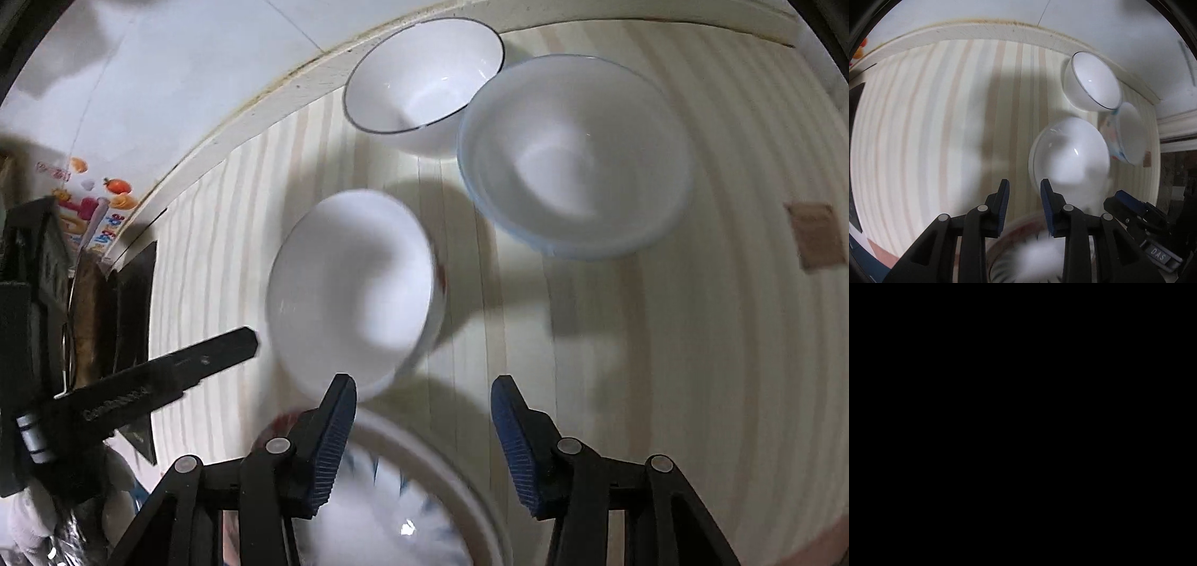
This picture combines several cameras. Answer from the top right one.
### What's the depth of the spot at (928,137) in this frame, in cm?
15.3cm

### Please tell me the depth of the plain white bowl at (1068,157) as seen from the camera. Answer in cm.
19.8cm

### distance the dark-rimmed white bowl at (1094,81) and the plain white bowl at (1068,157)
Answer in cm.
17.0cm

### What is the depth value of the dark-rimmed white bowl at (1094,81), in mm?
222mm

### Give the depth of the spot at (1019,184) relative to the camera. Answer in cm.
18.3cm

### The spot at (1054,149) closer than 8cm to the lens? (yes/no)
No

